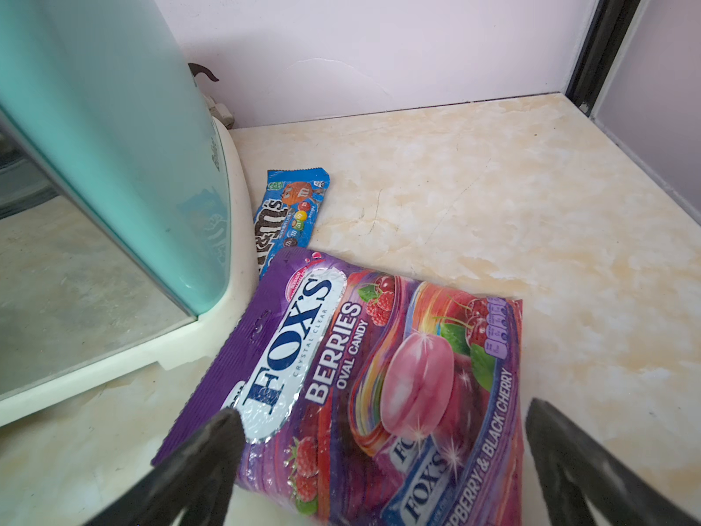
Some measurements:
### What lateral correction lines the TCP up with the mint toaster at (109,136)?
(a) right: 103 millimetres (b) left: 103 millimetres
b

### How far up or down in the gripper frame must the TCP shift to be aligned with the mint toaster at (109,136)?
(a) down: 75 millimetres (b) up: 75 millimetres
b

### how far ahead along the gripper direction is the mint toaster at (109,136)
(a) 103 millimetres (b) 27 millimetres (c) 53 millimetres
c

